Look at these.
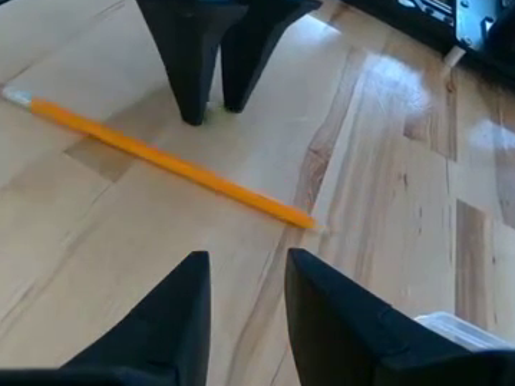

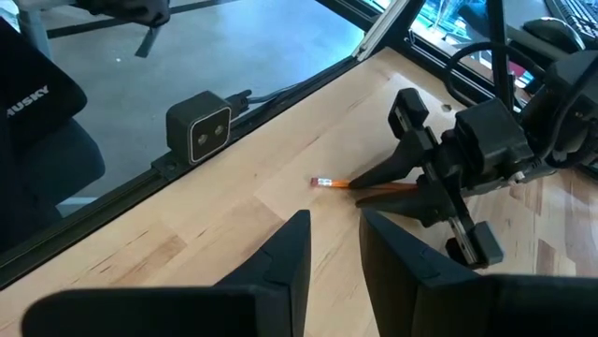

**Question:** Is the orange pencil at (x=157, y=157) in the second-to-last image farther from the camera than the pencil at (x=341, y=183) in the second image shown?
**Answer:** no

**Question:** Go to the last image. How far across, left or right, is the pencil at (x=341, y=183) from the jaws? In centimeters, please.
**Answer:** 2.5 cm to the right

